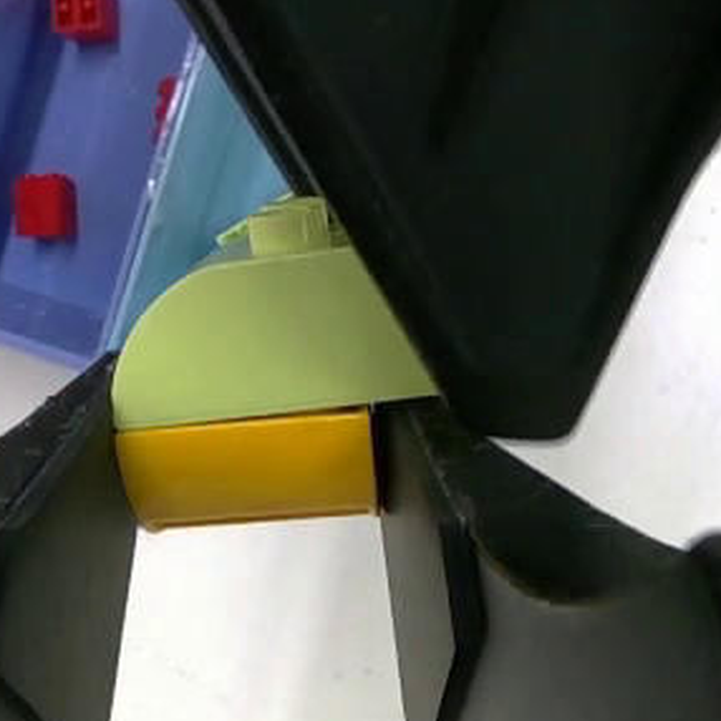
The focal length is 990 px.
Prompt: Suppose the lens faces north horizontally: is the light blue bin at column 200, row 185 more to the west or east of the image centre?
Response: West

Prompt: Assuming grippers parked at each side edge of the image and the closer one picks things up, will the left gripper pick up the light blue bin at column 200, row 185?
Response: Yes

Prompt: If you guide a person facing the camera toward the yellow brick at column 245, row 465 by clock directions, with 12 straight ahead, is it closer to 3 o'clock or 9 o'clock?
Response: 3 o'clock

